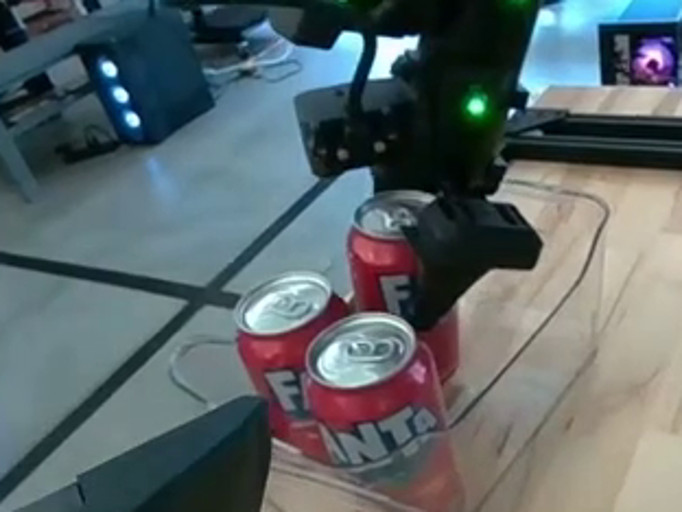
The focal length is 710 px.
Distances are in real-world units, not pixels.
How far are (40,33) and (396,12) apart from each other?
3.63 metres

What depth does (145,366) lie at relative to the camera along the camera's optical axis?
2.09m

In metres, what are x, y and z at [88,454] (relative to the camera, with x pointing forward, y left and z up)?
(1.850, 0.633, -0.505)

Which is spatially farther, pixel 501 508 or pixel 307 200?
pixel 307 200

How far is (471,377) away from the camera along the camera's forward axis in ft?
1.60

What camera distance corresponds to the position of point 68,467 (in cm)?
182.4

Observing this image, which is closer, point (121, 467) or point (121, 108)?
point (121, 467)

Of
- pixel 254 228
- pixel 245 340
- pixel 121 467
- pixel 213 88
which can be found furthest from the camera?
pixel 213 88

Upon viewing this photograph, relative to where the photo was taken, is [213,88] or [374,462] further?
[213,88]

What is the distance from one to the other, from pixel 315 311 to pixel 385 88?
124mm

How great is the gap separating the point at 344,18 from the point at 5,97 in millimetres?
3604

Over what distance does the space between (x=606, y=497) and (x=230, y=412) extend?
0.34 meters

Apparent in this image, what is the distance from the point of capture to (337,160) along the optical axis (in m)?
0.36

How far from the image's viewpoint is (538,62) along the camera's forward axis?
10.355 feet

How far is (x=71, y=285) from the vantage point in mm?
2601

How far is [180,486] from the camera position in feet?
0.26

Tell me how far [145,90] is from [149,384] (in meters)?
1.86

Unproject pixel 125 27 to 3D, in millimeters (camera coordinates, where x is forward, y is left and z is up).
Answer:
(3361, 934, 1002)

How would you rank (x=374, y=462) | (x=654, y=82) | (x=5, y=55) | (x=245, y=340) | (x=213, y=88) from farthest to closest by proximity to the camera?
1. (x=213, y=88)
2. (x=5, y=55)
3. (x=654, y=82)
4. (x=245, y=340)
5. (x=374, y=462)

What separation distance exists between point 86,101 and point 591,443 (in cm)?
397.4

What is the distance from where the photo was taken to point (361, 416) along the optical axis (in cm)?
32.8

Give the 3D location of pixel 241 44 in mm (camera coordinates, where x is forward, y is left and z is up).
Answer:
(4285, 551, 1205)

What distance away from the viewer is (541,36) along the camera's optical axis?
3.44m
